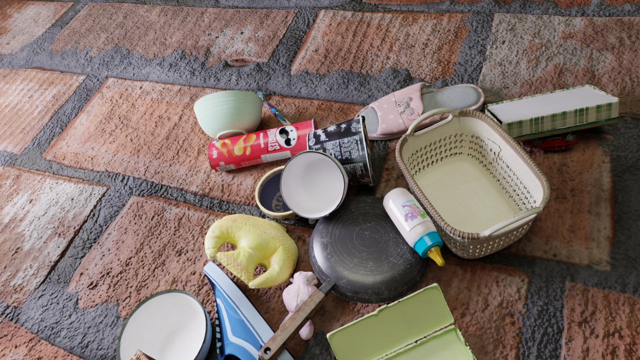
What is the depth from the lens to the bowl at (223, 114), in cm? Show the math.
Edge pixels: (194, 112), (262, 112)
Real size across the view ≈ 14.7 cm
Size in the image = 262 − 194 = 68 px
Focal length ≈ 460 px
Depth = focal length × real size ÷ size in the image = 460 × 14.7 ÷ 68 = 99.4 cm
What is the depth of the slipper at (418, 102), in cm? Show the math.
Edge pixels: (366, 127), (479, 87)
Real size across the view ≈ 24.9 cm
Size in the image = √((479 − 366)² + (127 − 87)²) = 120 px
Depth = focal length × real size ÷ size in the image = 460 × 24.9 ÷ 120 = 95.5 cm
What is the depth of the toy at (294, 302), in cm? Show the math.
Edge pixels: (308, 271), (302, 339)
Real size across the view ≈ 11.3 cm
Size in the image = √((308 − 302)² + (339 − 271)²) = 68 px
Depth = focal length × real size ÷ size in the image = 460 × 11.3 ÷ 68 = 76.4 cm
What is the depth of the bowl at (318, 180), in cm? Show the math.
Edge pixels: (279, 185), (348, 185)
Real size across the view ≈ 11.8 cm
Size in the image = 348 − 279 = 69 px
Depth = focal length × real size ÷ size in the image = 460 × 11.8 ÷ 69 = 78.7 cm
